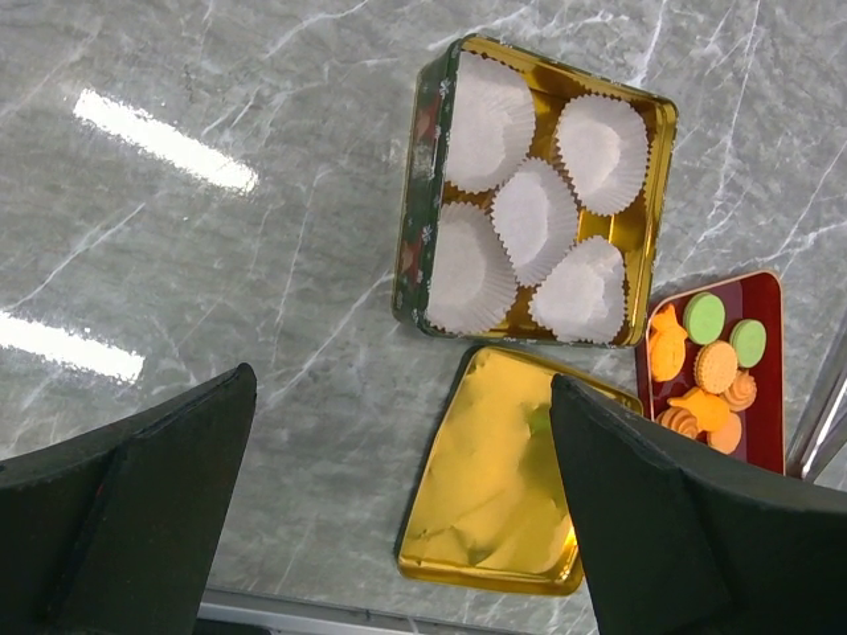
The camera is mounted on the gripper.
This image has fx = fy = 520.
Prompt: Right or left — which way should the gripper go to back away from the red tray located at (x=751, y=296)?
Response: left

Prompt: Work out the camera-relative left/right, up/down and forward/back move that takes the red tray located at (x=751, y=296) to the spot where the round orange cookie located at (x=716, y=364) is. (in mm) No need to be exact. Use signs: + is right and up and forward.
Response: (-43, -60, -18)

